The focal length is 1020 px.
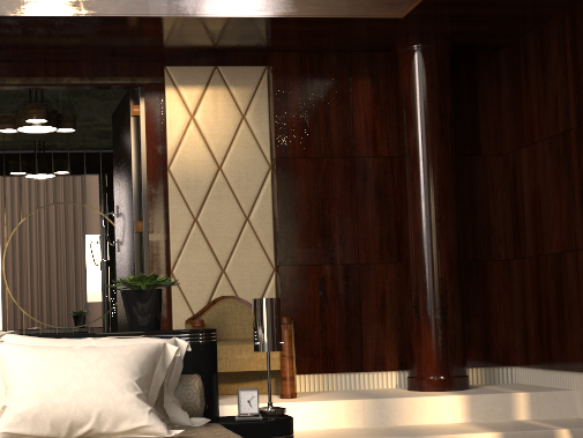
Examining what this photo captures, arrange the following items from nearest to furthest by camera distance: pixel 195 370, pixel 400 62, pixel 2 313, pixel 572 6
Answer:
1. pixel 195 370
2. pixel 572 6
3. pixel 400 62
4. pixel 2 313

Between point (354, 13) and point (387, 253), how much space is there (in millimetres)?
1394

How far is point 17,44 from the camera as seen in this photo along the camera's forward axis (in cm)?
541

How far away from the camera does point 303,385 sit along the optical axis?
574 cm

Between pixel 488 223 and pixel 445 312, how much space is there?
77 cm

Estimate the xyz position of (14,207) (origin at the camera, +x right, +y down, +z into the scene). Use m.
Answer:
(-2.04, -0.09, 7.41)

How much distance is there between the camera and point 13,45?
17.8ft

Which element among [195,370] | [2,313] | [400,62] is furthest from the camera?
[2,313]

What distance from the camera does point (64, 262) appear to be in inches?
293

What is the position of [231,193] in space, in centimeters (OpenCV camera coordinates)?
(-34, -14, 584)

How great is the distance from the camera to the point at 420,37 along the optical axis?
18.7ft

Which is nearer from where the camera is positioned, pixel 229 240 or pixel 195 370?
pixel 195 370

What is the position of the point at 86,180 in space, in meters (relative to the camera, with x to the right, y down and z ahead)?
(-1.53, -0.29, 7.55)

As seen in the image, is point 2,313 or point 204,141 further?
point 2,313

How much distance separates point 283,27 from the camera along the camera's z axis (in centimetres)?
540

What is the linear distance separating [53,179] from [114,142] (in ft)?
3.79

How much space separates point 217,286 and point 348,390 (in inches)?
36.9

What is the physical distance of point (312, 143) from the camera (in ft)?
19.3

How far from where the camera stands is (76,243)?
7487 mm

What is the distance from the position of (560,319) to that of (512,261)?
627 mm

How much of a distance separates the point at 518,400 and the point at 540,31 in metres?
1.95

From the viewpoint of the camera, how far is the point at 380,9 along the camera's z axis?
536 centimetres
